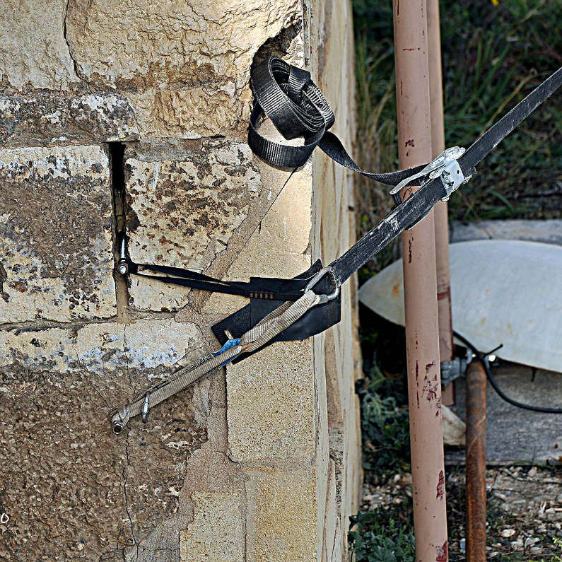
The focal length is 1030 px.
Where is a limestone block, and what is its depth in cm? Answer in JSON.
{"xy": [185, 213], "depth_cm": 154.4}
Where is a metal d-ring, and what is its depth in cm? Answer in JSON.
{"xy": [318, 278], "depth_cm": 153.5}
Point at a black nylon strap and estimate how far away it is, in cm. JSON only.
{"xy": [299, 120], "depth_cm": 147.2}
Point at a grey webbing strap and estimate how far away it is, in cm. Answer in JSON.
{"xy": [218, 359], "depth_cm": 154.8}
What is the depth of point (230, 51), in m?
1.504
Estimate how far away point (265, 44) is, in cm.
151.4
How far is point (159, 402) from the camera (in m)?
1.576
